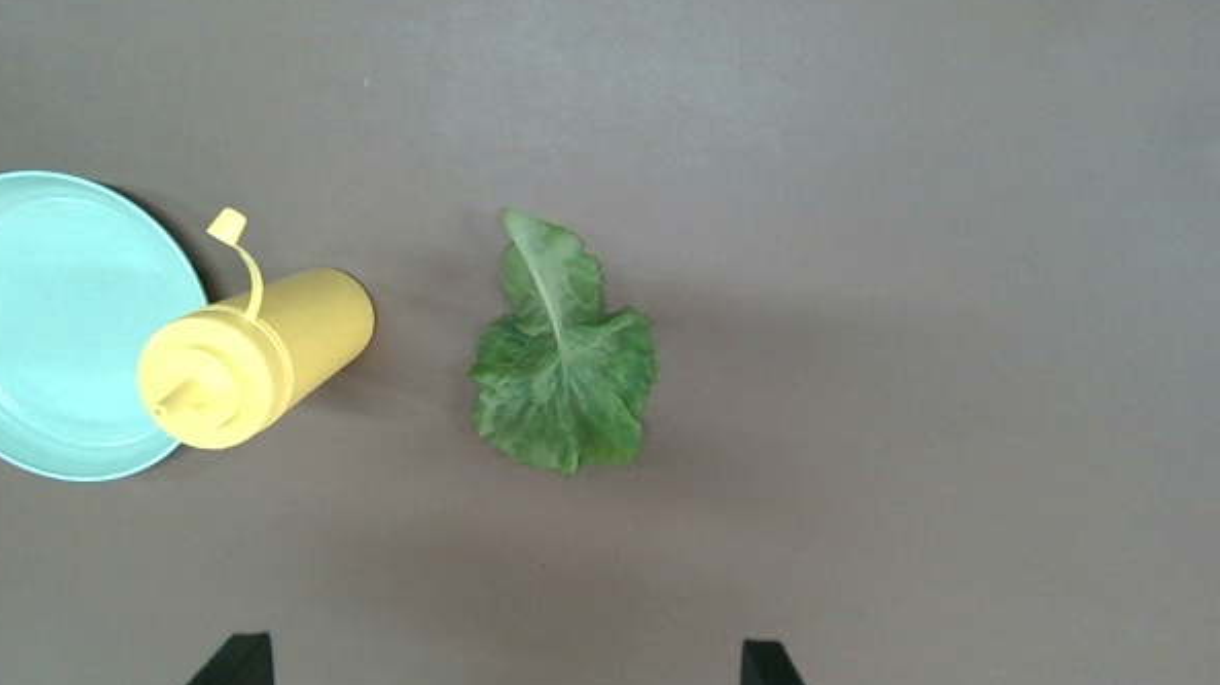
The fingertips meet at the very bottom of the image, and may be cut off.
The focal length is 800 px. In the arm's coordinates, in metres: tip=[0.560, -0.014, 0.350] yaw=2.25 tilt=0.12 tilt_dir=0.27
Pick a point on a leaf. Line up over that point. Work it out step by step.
Leaf: at (564, 371)
Spot straight below the gripper: (569, 342)
Offset right in the image ≈ -0.004 m
Offset up in the image ≈ -0.019 m
Image right, in the arm's axes = (cos(yaw), sin(yaw)) = (cos(2.25), sin(2.25)) = (-0.628, 0.778)
Image up, in the arm's axes = (-sin(yaw), cos(yaw)) = (-0.778, -0.628)
Move = offset right × image right + offset up × image up = -0.004 × (-0.628, 0.778) + (-0.019) × (-0.778, -0.628) = (0.017, 0.009) m
New position = tip + move = (0.560, -0.014) + (0.017, 0.009) = (0.577, -0.005) m
Length of the move = √(0.017² + 0.009²) = 0.019 m
Lined up to begin with (within 0.02 m)? 0.019 < 0.02, so yes
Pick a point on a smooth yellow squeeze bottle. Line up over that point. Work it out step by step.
Smooth yellow squeeze bottle: at (235, 365)
Spot straight below the gripper: (569, 342)
Offset right in the image ≈ -0.142 m
Offset up in the image ≈ 0.020 m, ignoring height (the point only appears below the landing spot because of the viewpoint)
Image right, in the arm's axes = (cos(yaw), sin(yaw)) = (cos(2.25), sin(2.25)) = (-0.628, 0.778)
Image up, in the arm's axes = (-sin(yaw), cos(yaw)) = (-0.778, -0.628)
Move = offset right × image right + offset up × image up = -0.142 × (-0.628, 0.778) + 0.020 × (-0.778, -0.628) = (0.074, -0.123) m
New position = tip + move = (0.560, -0.014) + (0.074, -0.123) = (0.634, -0.137) m
Length of the move = √(0.074² + (-0.123)²) = 0.144 m
Lined up to begin with (within 0.02 m)? 0.144 ≥ 0.02, so no
